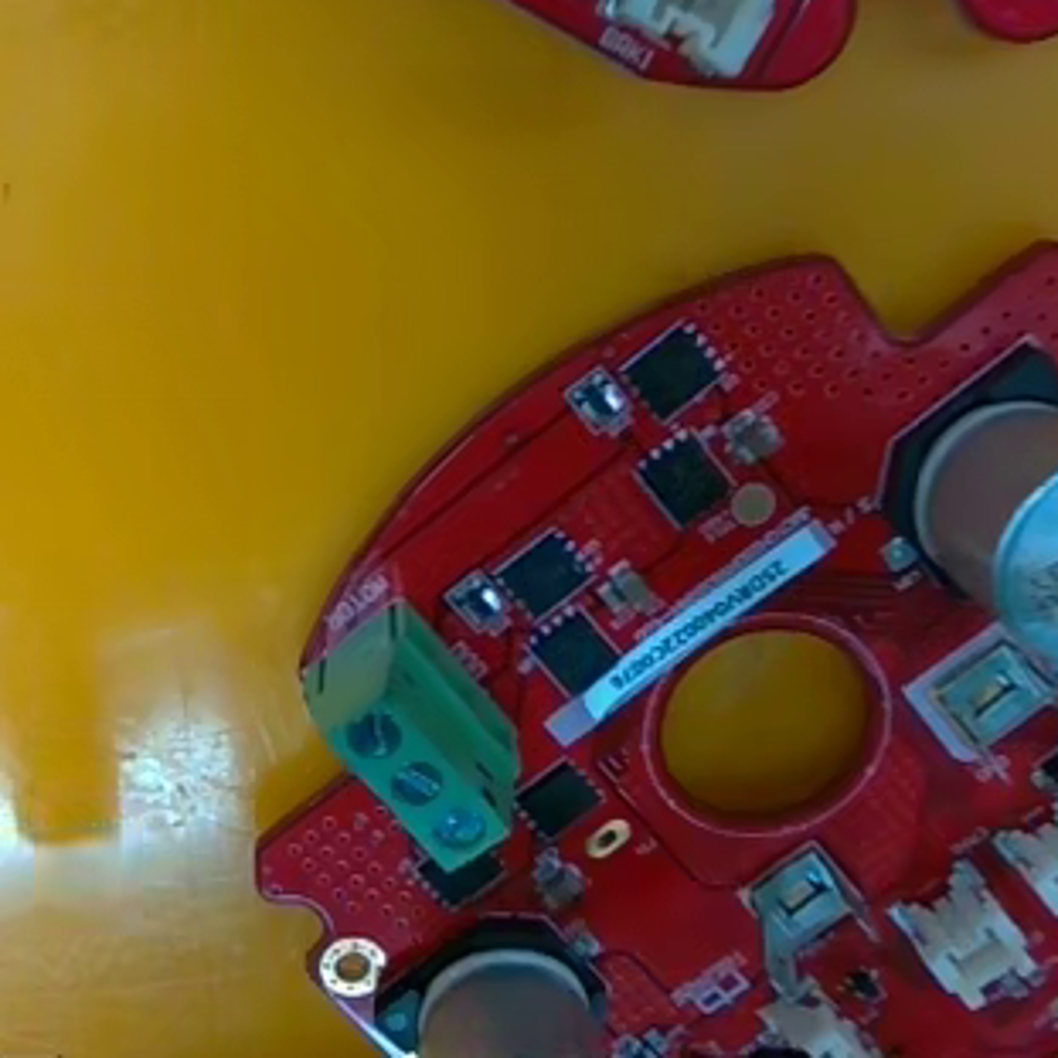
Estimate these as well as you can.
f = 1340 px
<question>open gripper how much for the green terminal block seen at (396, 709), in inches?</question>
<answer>That'd be about 0.8 inches.</answer>
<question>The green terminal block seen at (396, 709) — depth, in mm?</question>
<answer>Estimated at 98 millimetres.</answer>
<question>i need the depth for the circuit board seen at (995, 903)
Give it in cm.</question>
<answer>It's about 11.6 centimetres away.</answer>
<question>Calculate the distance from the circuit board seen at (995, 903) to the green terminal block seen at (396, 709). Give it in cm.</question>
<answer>My estimate is 5.9 centimetres.</answer>
